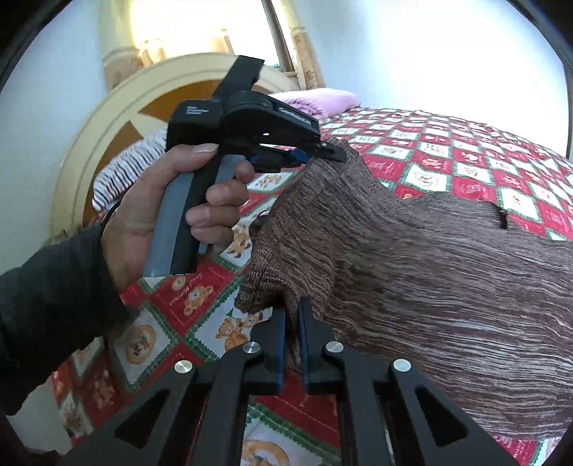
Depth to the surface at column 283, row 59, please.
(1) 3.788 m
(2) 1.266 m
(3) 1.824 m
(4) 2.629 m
(2)
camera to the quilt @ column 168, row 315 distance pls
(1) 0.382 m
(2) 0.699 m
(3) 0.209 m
(3)
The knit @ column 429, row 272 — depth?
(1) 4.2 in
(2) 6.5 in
(2)
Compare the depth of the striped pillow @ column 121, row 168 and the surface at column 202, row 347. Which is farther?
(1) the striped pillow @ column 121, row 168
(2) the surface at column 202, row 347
(1)
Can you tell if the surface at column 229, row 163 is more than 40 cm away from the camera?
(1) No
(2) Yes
(1)
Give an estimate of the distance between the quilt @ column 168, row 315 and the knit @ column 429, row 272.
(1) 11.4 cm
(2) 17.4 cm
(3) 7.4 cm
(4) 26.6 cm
(4)
